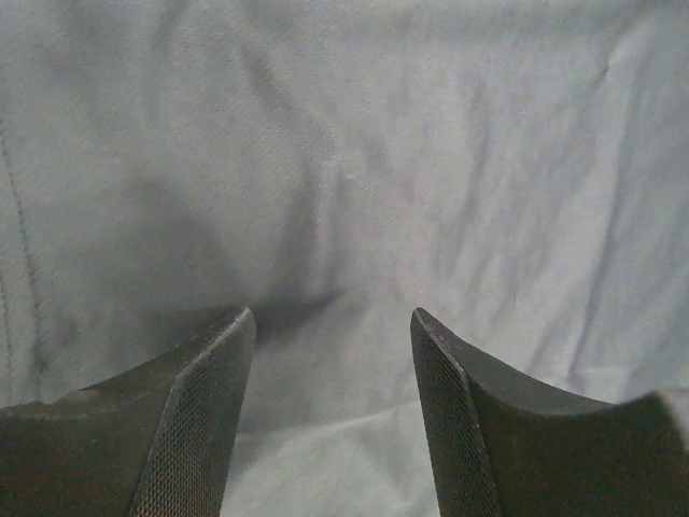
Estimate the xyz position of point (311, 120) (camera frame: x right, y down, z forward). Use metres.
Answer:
(-0.012, -0.048, 0.141)

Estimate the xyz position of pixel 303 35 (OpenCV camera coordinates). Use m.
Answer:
(-0.014, -0.072, 0.132)

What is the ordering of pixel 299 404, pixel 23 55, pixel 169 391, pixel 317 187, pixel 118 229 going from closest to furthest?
pixel 169 391
pixel 23 55
pixel 118 229
pixel 317 187
pixel 299 404

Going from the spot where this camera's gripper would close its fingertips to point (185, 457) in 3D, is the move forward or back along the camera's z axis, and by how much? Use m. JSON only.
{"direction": "back", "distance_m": 0.062}

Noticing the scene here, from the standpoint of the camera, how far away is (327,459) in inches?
7.39

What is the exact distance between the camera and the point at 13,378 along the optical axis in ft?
0.414

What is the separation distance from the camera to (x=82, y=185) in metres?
0.119

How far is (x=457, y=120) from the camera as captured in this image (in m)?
0.165

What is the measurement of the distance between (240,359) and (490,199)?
0.124m

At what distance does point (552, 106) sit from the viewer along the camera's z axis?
18.3 cm

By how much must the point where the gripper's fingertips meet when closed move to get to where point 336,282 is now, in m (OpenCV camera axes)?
(0.002, -0.011, 0.014)

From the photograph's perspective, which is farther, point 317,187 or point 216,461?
point 317,187

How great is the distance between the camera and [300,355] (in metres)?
0.166

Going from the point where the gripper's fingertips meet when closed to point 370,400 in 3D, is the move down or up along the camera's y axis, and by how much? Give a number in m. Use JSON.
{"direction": "down", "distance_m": 0.042}

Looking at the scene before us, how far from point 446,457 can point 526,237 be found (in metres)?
0.135

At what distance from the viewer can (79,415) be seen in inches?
2.21

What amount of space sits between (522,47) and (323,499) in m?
0.214

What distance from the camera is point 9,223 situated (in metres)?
0.115

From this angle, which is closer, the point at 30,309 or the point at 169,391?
the point at 169,391

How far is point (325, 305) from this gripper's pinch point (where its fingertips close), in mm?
16

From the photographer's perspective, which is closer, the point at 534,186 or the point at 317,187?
the point at 317,187

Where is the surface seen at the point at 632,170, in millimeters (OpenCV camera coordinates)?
(150, -49, 219)

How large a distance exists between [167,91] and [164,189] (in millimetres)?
28

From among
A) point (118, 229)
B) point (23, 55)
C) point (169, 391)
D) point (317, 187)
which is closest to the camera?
point (169, 391)

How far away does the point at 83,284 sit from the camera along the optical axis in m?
0.127

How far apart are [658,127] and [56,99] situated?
26.4 centimetres

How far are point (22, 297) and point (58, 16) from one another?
0.077 m
